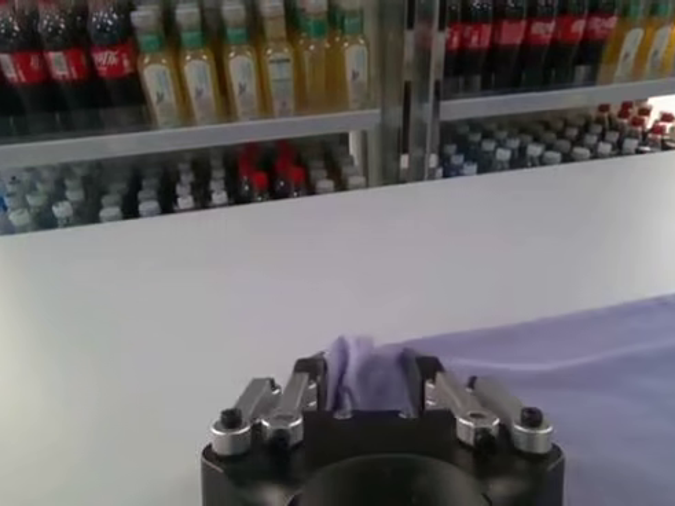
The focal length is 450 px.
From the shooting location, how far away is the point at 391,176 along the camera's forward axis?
37.16 inches

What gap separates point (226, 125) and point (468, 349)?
25.86 inches

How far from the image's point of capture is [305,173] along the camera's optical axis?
0.984 m

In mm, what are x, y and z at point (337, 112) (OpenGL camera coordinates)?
(0, 277, -893)

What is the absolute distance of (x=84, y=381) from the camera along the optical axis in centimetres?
33.3

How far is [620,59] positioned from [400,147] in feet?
1.803

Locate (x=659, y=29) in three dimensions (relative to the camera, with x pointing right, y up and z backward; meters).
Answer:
(0.711, 0.492, -0.984)

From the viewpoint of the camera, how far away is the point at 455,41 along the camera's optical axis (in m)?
0.872

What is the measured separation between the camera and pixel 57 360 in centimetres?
35.0

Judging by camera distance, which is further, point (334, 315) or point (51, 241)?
point (51, 241)

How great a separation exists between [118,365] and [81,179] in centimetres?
72.1

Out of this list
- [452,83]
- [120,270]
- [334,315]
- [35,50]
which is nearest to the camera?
[334,315]

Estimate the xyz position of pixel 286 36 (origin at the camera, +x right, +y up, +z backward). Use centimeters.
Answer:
(-9.5, 40.6, -85.0)

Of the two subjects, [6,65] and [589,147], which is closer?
[6,65]

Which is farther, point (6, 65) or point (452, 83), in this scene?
point (452, 83)

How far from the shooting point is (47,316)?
1.279 feet

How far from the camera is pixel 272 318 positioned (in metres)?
0.381

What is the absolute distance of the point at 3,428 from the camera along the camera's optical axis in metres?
0.303

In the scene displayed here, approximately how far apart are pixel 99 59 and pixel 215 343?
25.20 inches

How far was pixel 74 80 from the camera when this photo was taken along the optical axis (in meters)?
0.770

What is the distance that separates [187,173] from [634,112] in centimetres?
111.3

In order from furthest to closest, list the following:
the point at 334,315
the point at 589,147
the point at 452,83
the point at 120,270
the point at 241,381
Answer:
the point at 589,147
the point at 452,83
the point at 120,270
the point at 334,315
the point at 241,381

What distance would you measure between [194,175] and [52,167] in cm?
31.4
